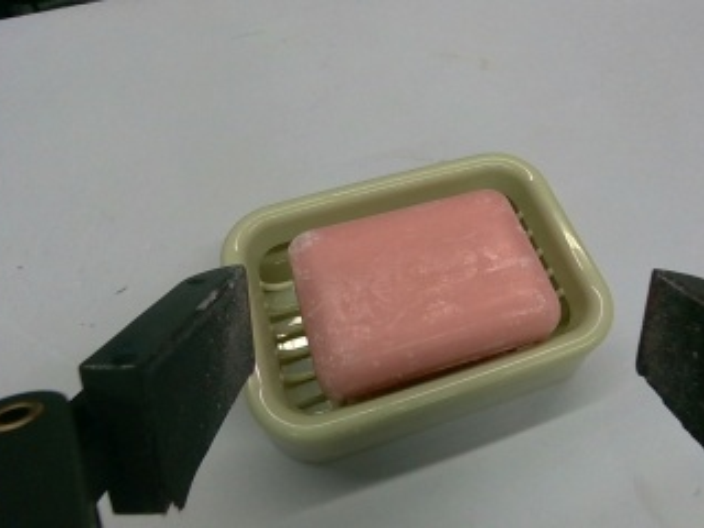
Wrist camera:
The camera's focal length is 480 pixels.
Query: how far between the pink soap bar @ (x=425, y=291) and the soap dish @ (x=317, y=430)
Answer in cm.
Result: Roughly 5 cm in a straight line.
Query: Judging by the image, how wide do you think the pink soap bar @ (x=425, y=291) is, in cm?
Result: Somewhere near 5 cm.
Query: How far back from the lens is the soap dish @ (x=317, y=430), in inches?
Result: Estimated at 5 in.
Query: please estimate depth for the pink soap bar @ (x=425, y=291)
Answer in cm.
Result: About 14 cm from the camera.
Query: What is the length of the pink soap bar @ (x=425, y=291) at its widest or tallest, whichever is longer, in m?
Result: Around 0.07 m, longest side.
